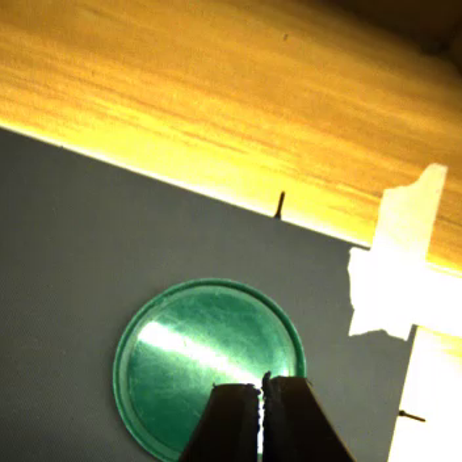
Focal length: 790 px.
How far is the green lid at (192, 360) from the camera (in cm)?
27.9
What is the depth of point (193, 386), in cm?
27.9
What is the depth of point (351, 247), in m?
0.294
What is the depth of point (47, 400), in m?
0.274
